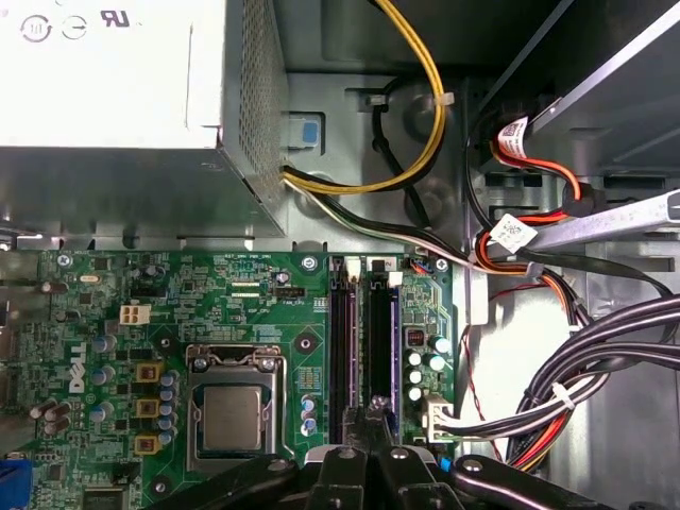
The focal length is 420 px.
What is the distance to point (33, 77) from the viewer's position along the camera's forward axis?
9.1 centimetres

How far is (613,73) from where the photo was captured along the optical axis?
13.1 cm

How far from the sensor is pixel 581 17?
0.477 feet

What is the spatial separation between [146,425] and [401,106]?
0.753ft

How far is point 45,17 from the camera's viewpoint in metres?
0.09

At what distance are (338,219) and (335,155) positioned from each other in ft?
0.15

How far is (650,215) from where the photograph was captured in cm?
10.6

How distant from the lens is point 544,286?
0.25 m

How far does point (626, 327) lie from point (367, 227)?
12.6 cm

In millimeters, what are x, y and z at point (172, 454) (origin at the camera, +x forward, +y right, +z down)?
(220, -88, 102)

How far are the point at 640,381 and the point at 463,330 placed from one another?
11.4 cm

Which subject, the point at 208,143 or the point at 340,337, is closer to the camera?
the point at 208,143

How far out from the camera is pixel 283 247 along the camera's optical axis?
24.1cm

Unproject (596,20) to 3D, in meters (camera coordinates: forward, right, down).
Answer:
(0.138, 0.085, -0.079)

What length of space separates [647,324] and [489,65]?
158 mm

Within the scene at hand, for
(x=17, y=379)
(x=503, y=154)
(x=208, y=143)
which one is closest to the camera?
(x=208, y=143)

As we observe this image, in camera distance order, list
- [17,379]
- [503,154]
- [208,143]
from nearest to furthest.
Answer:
[208,143] → [503,154] → [17,379]

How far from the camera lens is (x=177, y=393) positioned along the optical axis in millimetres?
221

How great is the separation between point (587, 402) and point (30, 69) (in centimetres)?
29.3

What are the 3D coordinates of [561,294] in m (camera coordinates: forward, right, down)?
(0.204, 0.109, 0.017)

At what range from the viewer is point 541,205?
0.798ft

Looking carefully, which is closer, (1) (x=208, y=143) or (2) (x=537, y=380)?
(1) (x=208, y=143)

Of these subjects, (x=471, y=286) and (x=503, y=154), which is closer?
(x=503, y=154)
